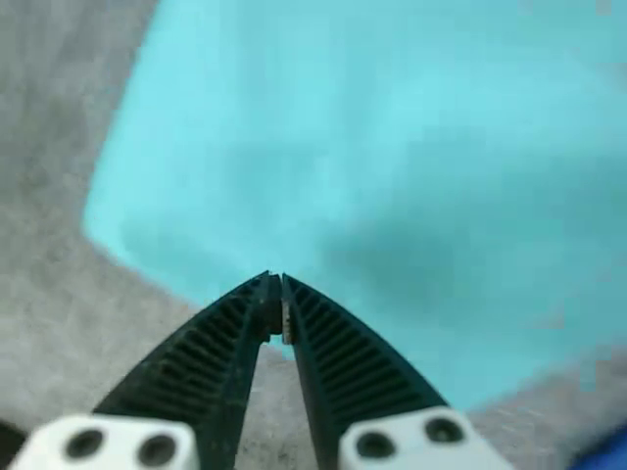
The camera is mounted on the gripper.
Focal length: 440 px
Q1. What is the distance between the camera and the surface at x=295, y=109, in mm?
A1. 143mm

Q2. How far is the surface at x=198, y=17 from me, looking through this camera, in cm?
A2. 13.1cm

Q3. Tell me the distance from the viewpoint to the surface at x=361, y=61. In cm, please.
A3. 13.5cm

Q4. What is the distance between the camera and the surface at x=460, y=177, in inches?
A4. 6.0in

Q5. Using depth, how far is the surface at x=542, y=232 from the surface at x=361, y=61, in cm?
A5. 8.9cm

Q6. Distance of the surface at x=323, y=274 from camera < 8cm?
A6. no

